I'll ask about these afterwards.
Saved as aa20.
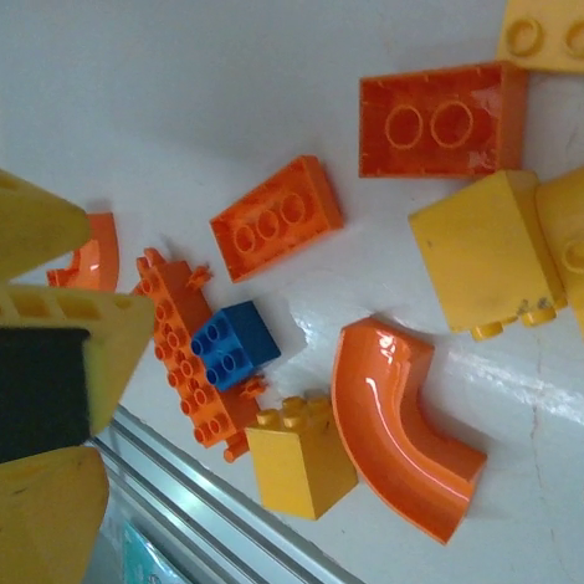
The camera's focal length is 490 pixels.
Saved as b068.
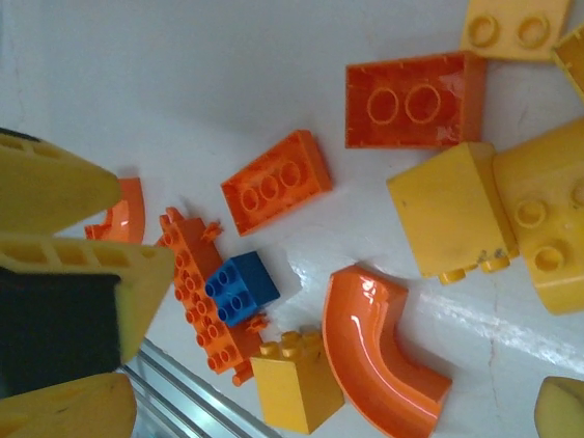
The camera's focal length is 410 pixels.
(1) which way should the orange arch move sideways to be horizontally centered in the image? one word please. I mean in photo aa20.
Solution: left
